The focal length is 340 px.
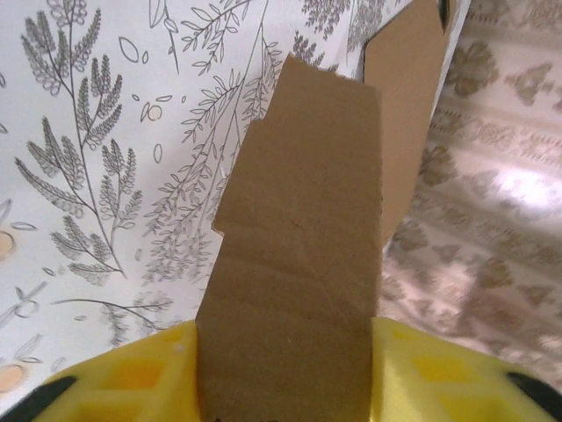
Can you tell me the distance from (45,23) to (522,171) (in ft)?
1.736

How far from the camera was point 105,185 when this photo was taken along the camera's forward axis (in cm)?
12.6

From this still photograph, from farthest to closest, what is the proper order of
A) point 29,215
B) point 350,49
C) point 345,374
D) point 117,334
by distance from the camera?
1. point 350,49
2. point 117,334
3. point 29,215
4. point 345,374

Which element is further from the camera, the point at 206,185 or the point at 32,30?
the point at 206,185

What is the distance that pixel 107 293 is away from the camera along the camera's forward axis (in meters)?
0.148

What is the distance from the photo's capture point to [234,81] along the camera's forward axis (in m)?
0.155

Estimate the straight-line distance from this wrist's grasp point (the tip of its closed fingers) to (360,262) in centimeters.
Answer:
3.0

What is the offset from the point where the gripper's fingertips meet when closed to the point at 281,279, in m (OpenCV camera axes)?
(-0.003, -0.016, 0.002)

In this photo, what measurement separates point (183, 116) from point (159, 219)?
0.047 metres

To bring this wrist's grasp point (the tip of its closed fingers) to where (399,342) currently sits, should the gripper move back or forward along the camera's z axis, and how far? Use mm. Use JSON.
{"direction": "back", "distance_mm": 18}

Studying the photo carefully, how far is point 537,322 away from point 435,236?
0.655 ft

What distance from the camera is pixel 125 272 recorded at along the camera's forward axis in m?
0.151

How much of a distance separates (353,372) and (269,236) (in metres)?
0.043

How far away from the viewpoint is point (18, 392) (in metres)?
0.133

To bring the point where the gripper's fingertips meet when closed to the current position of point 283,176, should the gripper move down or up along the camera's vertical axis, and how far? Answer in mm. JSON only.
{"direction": "up", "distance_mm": 46}

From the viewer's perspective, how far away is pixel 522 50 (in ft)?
1.311

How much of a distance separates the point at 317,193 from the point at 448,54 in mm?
391

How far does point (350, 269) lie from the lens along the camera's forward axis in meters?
0.100

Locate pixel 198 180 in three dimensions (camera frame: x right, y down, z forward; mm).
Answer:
(-41, -15, 163)

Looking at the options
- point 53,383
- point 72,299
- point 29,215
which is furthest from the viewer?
point 72,299

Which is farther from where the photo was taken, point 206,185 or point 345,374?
point 206,185

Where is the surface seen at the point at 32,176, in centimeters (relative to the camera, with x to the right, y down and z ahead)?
(-7.8, -1.1, 10.5)

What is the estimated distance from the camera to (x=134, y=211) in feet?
0.462

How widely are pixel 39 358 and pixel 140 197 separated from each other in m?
0.075

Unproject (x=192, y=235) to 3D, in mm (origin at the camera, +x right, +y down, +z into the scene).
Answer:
(-47, 12, 177)

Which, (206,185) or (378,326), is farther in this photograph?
(206,185)

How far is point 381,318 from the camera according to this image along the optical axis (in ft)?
0.295
